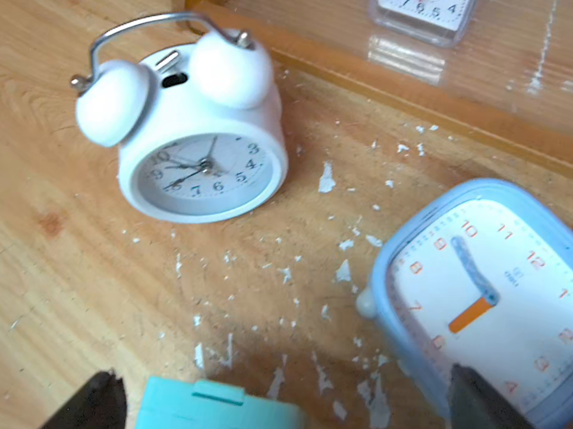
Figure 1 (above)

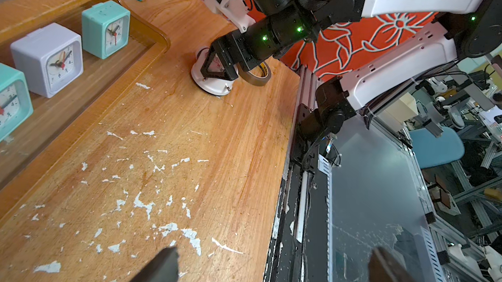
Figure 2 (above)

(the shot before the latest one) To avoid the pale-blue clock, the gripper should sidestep left.
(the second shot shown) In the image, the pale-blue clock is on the left.
